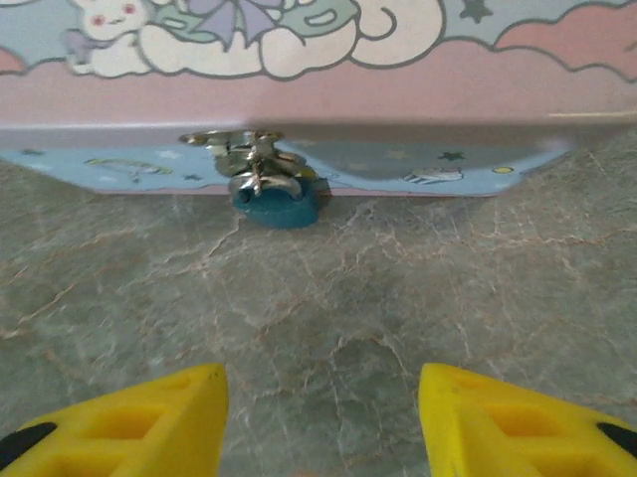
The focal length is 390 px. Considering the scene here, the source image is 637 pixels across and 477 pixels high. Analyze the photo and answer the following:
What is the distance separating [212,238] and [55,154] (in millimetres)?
62

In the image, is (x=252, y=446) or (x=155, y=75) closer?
(x=155, y=75)

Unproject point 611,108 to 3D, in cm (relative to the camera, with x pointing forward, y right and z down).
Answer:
(6.7, 5.0, -2.2)

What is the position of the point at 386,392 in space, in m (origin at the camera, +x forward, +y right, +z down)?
(0.136, 0.022, 0.055)

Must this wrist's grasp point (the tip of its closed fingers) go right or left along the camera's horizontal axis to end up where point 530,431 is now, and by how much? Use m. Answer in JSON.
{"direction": "right", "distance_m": 0.038}

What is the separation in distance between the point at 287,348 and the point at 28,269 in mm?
109

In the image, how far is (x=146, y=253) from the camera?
0.492 feet

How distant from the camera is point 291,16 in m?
0.07

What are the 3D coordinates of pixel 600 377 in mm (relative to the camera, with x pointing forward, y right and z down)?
(130, 94, 48)

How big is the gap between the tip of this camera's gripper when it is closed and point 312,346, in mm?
47

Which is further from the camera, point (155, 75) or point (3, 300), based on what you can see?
point (3, 300)

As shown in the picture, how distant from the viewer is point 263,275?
145 mm

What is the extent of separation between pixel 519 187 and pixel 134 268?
0.15 metres

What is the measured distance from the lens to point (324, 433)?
136 millimetres

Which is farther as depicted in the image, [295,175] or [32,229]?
[32,229]

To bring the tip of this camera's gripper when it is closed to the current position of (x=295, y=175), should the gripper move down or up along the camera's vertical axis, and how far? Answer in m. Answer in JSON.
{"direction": "up", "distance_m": 0.052}

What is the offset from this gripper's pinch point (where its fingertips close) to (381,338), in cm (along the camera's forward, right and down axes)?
(4.5, 2.1, 0.2)

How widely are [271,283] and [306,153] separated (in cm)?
6.5

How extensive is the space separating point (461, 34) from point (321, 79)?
0.03 metres

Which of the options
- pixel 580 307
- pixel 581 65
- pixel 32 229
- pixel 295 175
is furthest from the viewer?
pixel 32 229

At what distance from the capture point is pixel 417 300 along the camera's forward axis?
0.14 meters

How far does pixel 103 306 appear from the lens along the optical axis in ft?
0.49

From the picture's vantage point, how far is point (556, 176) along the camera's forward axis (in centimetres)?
13.9

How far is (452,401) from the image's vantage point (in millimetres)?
72

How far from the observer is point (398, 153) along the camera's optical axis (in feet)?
0.30

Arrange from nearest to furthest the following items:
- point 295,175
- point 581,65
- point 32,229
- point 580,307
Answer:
1. point 581,65
2. point 295,175
3. point 580,307
4. point 32,229

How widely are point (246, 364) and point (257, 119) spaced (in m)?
0.10
